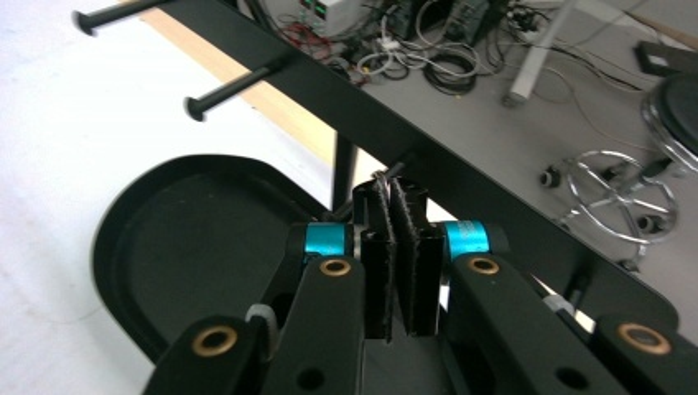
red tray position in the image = Not in frame.
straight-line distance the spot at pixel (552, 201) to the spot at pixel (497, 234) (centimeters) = 132.8
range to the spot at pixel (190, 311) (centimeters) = 26.2
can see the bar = Yes.
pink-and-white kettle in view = No.
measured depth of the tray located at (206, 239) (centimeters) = 29.1
